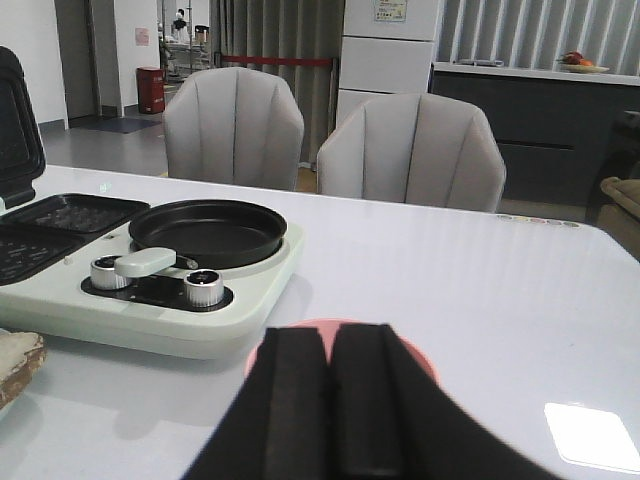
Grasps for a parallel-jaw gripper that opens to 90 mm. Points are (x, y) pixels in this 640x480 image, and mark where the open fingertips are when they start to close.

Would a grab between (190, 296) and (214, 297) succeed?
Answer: No

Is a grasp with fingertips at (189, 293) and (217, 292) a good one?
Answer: No

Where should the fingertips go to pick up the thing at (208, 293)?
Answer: [[170, 294], [235, 291]]

